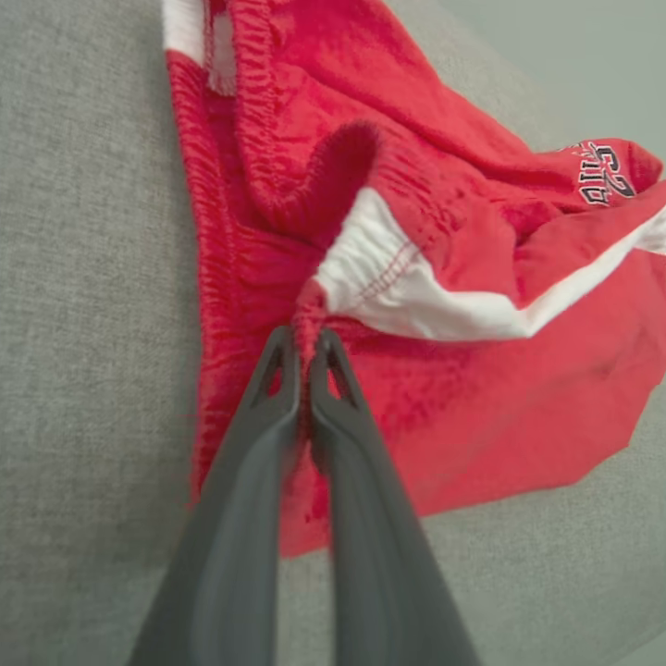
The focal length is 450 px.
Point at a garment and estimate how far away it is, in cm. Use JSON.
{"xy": [468, 248], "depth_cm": 12.1}
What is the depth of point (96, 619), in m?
0.092
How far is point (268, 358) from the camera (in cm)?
9.3
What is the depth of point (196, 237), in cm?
12.8
